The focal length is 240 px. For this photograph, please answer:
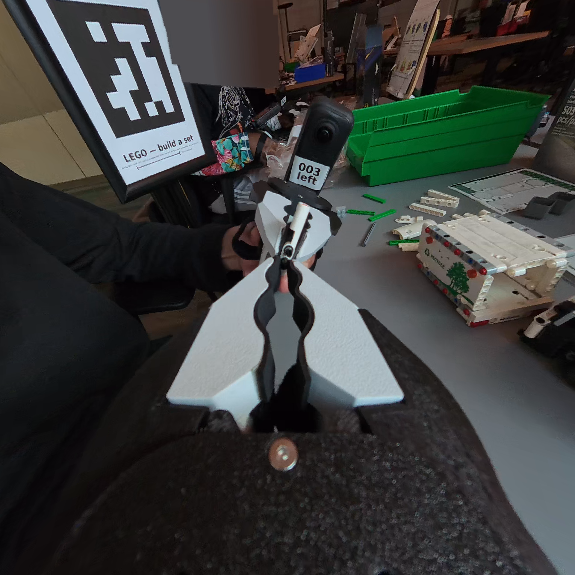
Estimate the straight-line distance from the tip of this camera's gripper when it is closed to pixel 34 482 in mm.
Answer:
282

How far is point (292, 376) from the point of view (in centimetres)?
22.2

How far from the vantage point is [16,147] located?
1.773m

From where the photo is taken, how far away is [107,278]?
38.9 centimetres

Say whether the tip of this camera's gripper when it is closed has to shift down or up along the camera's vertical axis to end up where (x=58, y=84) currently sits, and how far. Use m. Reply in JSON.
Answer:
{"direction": "up", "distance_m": 0.259}

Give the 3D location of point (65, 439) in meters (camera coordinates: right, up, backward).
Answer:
(-0.210, -0.143, -0.227)

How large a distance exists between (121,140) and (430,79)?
4.349 meters

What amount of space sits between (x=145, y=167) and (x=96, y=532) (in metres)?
0.533

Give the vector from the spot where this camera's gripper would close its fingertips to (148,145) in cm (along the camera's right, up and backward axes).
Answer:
(-25.2, 24.4, -28.7)

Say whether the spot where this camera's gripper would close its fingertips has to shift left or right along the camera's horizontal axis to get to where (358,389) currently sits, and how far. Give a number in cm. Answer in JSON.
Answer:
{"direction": "right", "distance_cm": 2.0}

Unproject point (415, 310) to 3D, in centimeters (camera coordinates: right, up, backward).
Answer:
(13.5, -2.5, -25.5)

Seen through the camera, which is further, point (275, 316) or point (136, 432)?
point (275, 316)

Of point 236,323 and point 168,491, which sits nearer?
point 168,491

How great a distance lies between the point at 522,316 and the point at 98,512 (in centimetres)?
31.6

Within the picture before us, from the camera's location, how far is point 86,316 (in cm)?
28.4

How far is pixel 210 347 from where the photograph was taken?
7.9 cm

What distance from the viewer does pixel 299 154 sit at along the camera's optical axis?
25.0 cm

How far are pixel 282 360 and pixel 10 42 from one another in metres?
2.718

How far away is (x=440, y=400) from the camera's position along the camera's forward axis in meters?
0.063

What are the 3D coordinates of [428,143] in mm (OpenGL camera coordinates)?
(249, 256, -427)

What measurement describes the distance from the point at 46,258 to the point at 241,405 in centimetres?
34.4

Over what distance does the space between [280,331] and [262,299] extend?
16.8 cm

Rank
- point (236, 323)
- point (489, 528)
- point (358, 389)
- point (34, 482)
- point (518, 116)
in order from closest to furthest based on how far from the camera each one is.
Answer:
point (489, 528)
point (358, 389)
point (236, 323)
point (34, 482)
point (518, 116)

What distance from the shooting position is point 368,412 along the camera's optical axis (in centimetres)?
6.1

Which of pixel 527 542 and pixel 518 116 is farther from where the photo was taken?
pixel 518 116

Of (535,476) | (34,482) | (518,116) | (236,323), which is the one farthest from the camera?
(518,116)

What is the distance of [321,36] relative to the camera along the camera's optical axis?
3.431 metres
